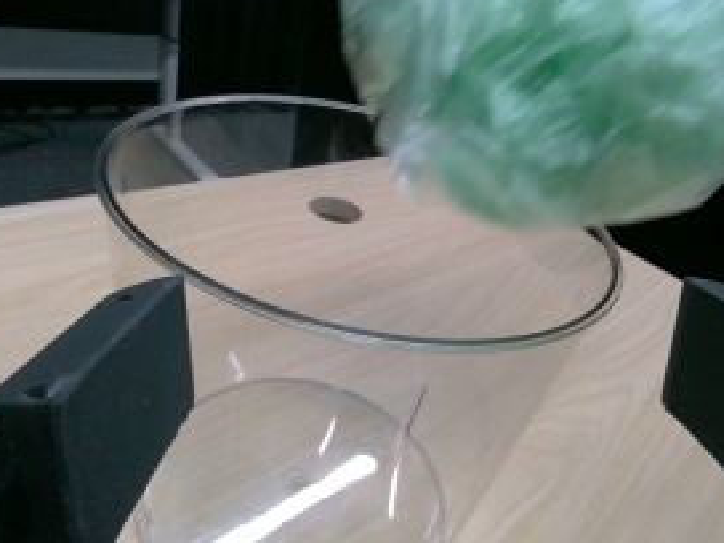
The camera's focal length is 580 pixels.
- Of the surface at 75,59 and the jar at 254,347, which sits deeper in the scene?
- The surface at 75,59.
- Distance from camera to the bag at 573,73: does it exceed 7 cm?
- Yes.
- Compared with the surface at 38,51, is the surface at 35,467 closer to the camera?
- Yes.
